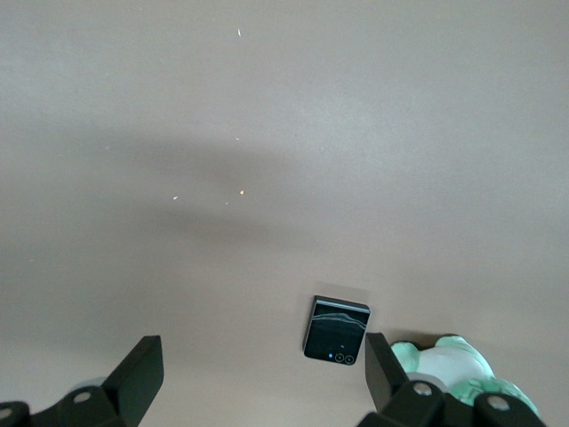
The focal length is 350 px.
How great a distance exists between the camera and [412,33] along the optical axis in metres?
0.375

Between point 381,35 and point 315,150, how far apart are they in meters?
0.145

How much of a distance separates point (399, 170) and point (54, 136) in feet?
1.347

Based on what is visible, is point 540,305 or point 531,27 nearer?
point 531,27

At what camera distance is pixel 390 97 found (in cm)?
39.0

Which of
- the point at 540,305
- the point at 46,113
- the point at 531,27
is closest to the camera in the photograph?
the point at 531,27

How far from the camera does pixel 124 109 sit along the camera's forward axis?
397mm

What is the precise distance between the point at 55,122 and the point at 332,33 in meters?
0.335

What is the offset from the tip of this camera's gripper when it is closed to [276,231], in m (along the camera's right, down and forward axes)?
(-0.001, -0.039, 0.261)

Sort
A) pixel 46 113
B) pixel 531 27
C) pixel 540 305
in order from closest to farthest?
pixel 531 27 < pixel 46 113 < pixel 540 305

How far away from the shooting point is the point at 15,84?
392 mm

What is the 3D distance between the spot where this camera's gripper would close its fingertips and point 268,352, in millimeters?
321

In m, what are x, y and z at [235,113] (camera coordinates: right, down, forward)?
(-0.059, -0.117, 0.396)

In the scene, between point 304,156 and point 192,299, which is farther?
point 192,299

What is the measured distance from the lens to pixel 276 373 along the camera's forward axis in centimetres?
46.5

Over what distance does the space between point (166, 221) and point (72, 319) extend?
19.1 cm

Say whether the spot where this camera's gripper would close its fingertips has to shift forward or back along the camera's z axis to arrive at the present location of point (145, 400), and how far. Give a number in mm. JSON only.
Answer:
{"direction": "back", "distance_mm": 33}

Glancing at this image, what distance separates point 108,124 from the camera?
1.313ft

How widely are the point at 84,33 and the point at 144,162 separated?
153 millimetres

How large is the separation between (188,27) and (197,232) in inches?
9.23

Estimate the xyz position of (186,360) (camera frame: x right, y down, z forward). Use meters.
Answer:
(-0.136, 0.197, 0.463)

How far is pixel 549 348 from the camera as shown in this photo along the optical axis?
0.451 metres

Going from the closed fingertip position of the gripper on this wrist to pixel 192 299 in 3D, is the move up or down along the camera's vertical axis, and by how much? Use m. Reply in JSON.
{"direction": "down", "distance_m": 0.049}

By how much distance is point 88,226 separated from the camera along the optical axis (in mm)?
426

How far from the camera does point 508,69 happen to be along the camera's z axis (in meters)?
0.382

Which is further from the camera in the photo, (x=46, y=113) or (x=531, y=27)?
(x=46, y=113)

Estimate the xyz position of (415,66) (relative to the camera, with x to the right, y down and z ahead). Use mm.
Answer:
(144, -166, 382)
